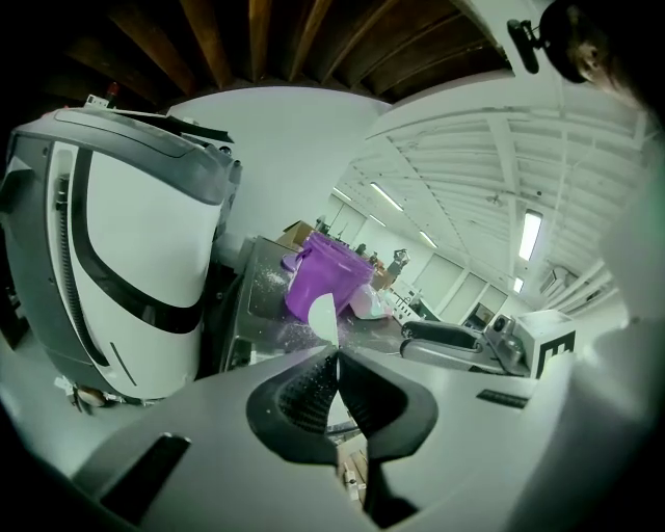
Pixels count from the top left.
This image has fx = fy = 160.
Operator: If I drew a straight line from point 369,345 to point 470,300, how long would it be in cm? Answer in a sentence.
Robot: The estimated distance from point 470,300 to point 369,345 is 591.4 centimetres.
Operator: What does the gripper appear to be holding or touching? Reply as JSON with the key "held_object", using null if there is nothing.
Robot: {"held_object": "white piece with a rounded edge"}
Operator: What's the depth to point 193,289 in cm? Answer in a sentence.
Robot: Along the camera's viewing axis, point 193,289 is 34.1 centimetres out.
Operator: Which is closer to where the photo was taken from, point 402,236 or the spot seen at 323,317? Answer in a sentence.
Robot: The nearer to the camera, of point 402,236 and the spot seen at 323,317, is the spot seen at 323,317.
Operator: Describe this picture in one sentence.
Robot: A fisheye view from a gripper shows its black fingers in front of a dark table with a purple bucket on it, with a large white and grey machine to the left and a bright white-ceilinged room behind.
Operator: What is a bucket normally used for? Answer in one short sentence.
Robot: It is used for holding and carrying liquids or loose materials.
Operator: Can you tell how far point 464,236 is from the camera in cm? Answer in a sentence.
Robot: Point 464,236 lies at roughly 317.6 centimetres from the camera.
